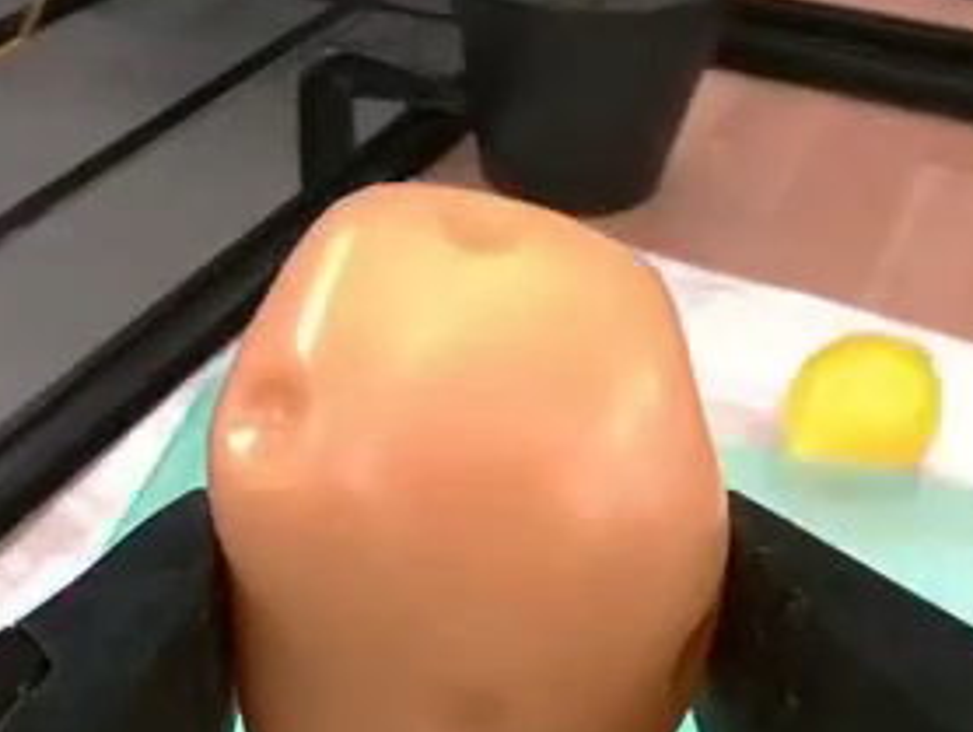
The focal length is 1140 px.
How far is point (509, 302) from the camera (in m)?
0.087
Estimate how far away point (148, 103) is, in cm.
234.7
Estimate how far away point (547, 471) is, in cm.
8.3
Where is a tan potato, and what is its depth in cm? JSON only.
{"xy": [467, 471], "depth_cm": 8.3}
